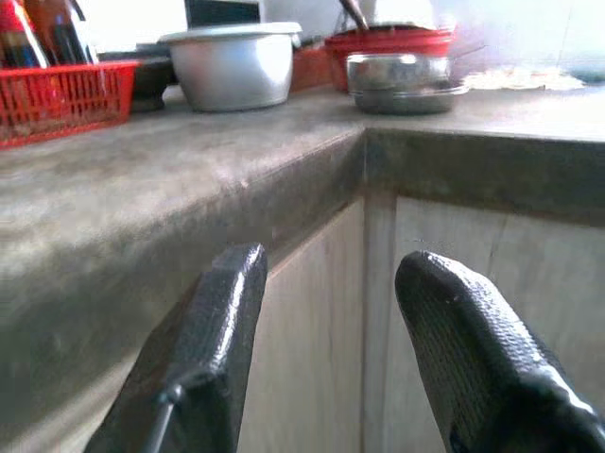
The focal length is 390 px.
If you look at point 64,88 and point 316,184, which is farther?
point 64,88

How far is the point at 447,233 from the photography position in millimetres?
489

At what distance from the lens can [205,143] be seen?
423 millimetres

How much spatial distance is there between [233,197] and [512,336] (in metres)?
0.238

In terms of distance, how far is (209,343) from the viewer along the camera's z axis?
61 millimetres

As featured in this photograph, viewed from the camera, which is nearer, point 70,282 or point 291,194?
point 70,282

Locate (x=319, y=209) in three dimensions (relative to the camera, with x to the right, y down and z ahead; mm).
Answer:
(12, -16, 403)

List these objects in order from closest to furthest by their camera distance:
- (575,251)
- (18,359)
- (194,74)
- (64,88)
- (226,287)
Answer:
1. (226,287)
2. (18,359)
3. (575,251)
4. (64,88)
5. (194,74)

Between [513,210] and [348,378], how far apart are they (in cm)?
35.3

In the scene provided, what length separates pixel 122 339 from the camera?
21.9 cm

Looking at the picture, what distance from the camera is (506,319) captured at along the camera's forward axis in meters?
0.066

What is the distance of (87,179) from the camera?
1.057ft

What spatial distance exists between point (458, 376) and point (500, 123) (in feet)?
1.511

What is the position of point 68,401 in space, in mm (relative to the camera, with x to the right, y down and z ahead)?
(-126, 94, 200)

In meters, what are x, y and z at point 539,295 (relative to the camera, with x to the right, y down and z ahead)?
(0.280, 0.087, 0.462)

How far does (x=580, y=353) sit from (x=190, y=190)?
49.2 cm

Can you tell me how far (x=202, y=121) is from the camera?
564 mm

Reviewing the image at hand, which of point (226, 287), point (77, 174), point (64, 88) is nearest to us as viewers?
point (226, 287)

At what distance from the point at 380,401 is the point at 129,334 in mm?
587

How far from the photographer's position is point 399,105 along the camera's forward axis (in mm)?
508

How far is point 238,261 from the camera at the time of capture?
0.281 feet

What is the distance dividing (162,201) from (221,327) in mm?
223

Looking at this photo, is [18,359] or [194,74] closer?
[18,359]
